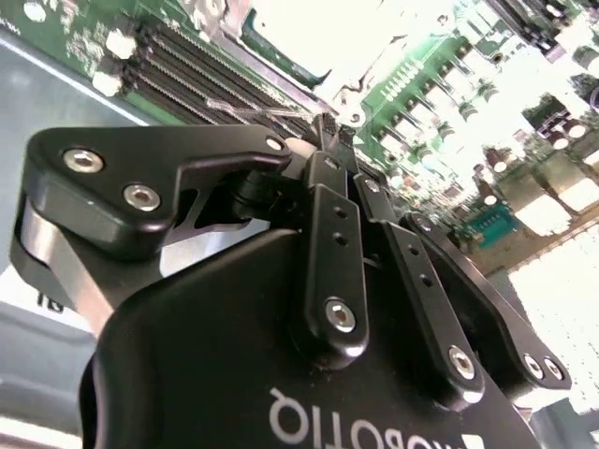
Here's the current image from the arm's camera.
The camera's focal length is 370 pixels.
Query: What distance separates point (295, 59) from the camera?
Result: 16.3 centimetres
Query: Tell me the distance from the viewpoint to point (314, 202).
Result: 10.0 centimetres
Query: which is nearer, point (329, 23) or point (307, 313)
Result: Point (307, 313)
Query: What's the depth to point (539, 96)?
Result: 17.5 centimetres
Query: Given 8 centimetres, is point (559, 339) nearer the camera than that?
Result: No
